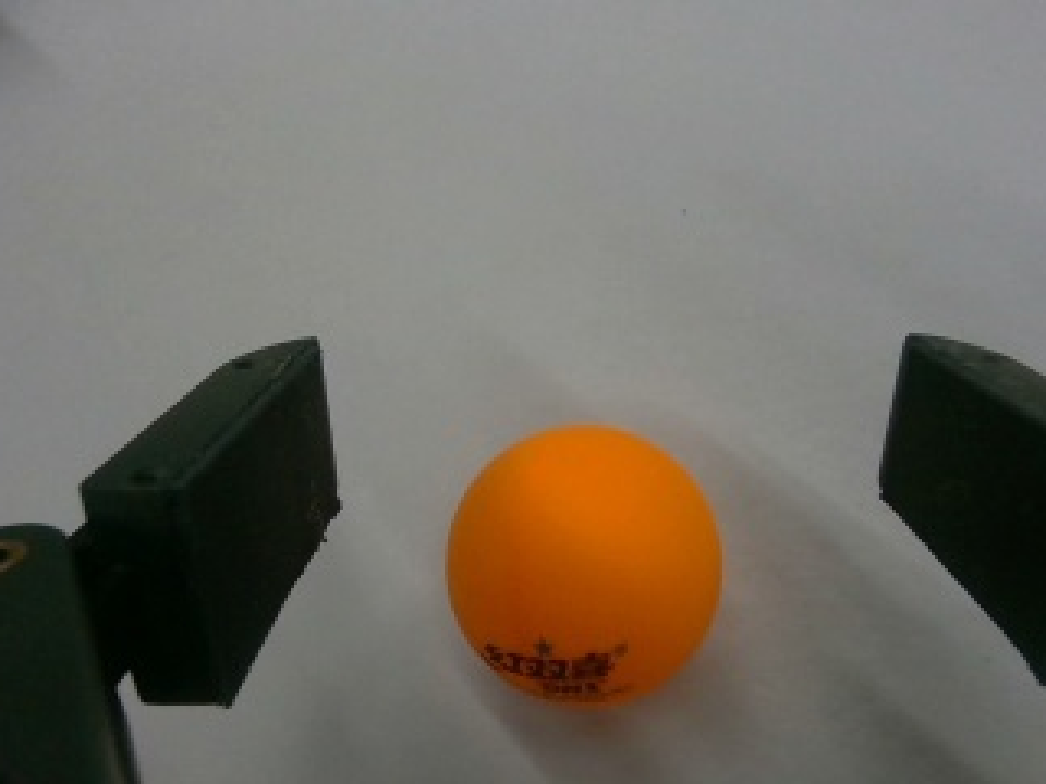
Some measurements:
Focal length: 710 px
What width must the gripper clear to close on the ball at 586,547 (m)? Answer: 0.037 m
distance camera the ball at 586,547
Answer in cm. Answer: 9.0 cm
